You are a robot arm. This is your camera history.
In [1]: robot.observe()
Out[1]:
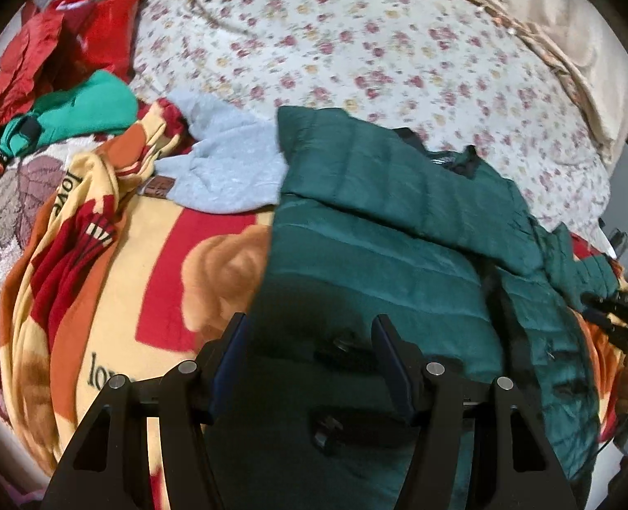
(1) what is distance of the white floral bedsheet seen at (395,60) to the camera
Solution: approximately 13.8 inches
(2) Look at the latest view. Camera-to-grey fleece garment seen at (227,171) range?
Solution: approximately 11.7 inches
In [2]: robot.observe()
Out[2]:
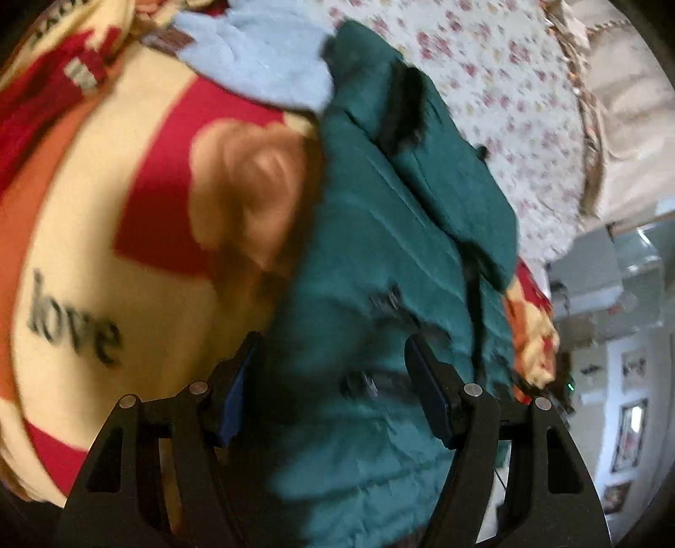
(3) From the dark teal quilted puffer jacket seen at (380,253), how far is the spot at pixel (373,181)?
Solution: approximately 1.9 inches
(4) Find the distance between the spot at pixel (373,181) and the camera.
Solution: approximately 6.0 inches
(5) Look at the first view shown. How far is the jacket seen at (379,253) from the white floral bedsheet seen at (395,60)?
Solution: approximately 15.9 inches
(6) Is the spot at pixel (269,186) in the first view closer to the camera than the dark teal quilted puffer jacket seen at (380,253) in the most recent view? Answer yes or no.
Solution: no
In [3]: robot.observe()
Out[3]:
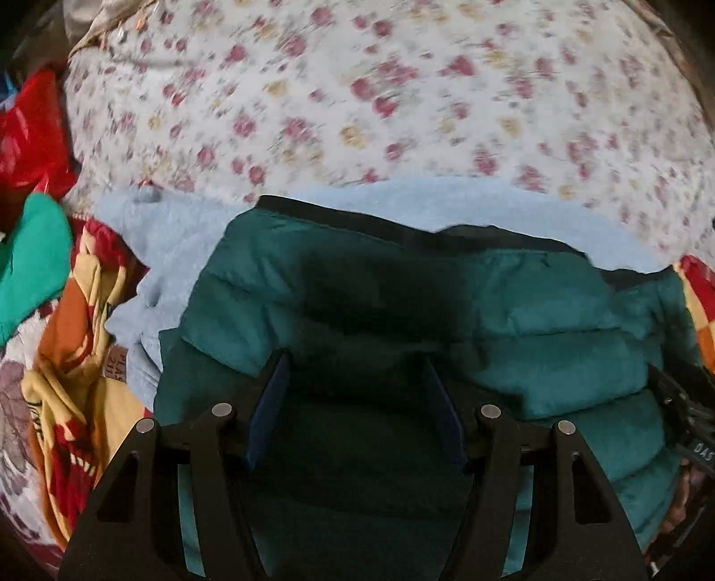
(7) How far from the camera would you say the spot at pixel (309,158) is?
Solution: approximately 9.9 inches
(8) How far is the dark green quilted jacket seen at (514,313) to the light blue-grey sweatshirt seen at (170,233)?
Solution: approximately 11.4 inches
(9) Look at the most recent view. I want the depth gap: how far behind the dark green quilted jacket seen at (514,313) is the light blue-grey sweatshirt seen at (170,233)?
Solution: approximately 4.5 inches
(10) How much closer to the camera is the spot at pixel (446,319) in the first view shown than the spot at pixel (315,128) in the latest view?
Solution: 2.6 inches
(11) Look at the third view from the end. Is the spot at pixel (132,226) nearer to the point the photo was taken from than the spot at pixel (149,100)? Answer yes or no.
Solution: yes
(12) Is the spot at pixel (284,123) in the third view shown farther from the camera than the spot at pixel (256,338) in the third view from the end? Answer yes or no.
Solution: yes
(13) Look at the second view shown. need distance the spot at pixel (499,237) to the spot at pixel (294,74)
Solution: approximately 12.4 inches
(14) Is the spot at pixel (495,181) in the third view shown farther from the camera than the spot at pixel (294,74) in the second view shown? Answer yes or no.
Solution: yes
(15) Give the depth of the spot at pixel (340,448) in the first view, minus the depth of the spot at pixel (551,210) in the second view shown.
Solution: -20.5 inches
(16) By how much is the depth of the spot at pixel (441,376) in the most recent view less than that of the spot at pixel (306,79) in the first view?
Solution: 10.9 inches
